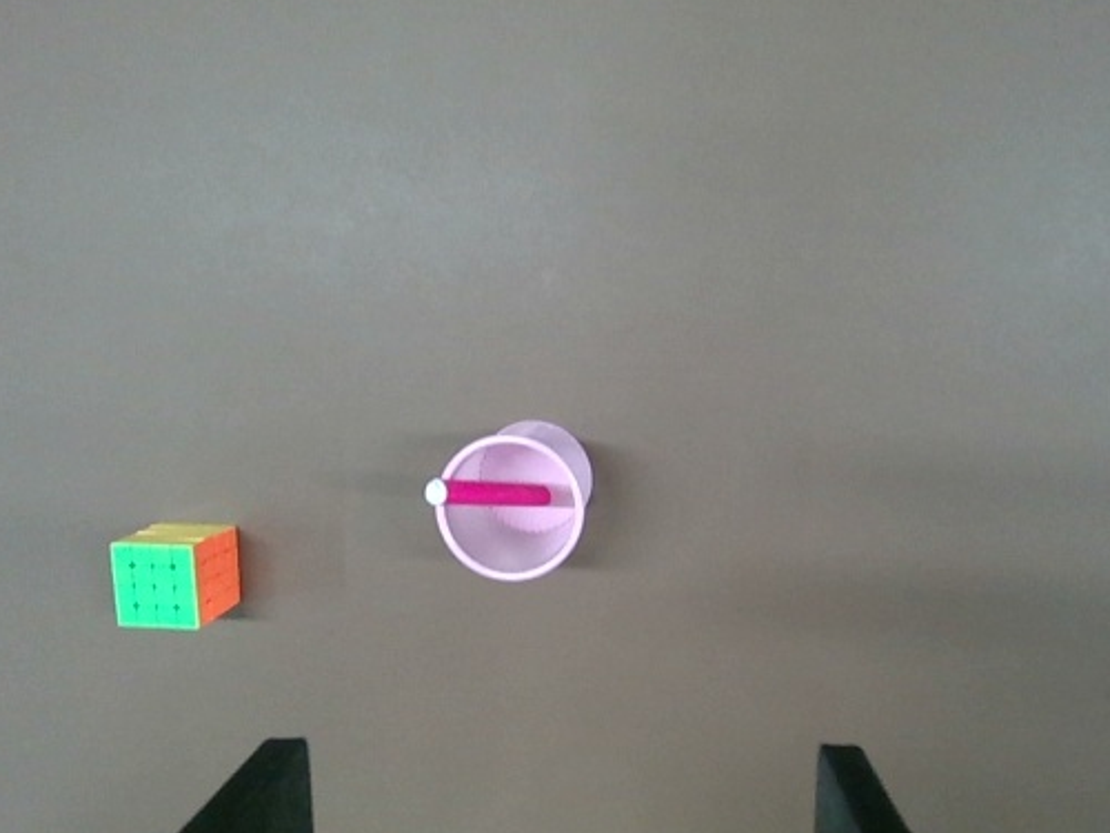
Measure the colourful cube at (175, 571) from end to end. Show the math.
Real span ≈ 7.3 cm
Edge pixels: (175, 525), (175, 627)
Apparent span = 627 - 525 = 102 px
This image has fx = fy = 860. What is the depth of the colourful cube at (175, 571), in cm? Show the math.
Depth = focal length · real span / apparent span = 860 · 7.3 / 102 = 61.5 cm
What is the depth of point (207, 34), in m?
0.579
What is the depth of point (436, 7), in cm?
56.5
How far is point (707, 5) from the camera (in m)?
0.552
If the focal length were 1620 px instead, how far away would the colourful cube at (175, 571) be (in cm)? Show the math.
Depth = focal length · real span / apparent span = 1620 · 7.3 / 102 = 115.9 cm
